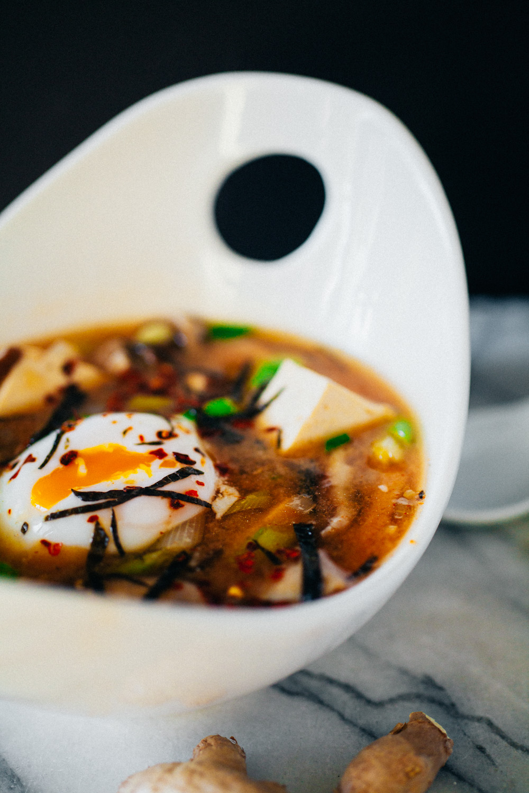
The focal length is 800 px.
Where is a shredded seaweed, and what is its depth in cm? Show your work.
Pixel: (138, 489)
Endpoints: (78, 497), (203, 472)
Size in pixels = sqrt((203 - 78)**2 + (497 - 472)**2) = 127 px
Actual size ~ 3.1 cm
Depth = focal length * actual size / size in pixels = 800 * 3.1 / 127 = 19.5 cm
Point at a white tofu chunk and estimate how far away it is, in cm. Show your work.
Pixel: (314, 407)
Endpoints: (260, 399), (393, 414)
Size in pixels = sqrt((393 - 260)**2 + (414 - 399)**2) = 134 px
Actual size ~ 3.8 cm
Depth = focal length * actual size / size in pixels = 800 * 3.8 / 134 = 22.7 cm
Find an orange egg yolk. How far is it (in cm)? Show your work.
Pixel: (91, 472)
Endpoints: (31, 492), (174, 461)
Size in pixels = sqrt((174 - 31)**2 + (492 - 461)**2) = 146 px
Actual size ~ 3.7 cm
Depth = focal length * actual size / size in pixels = 800 * 3.7 / 146 = 20.3 cm
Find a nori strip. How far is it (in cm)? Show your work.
Pixel: (128, 496)
Endpoints: (46, 515), (203, 472)
Size in pixels = sqrt((203 - 46)**2 + (515 - 472)**2) = 163 px
Actual size ~ 4.0 cm
Depth = focal length * actual size / size in pixels = 800 * 4.0 / 163 = 19.6 cm
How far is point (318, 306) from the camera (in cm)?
27.8
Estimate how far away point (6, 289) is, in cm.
26.3
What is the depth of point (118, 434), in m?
0.213
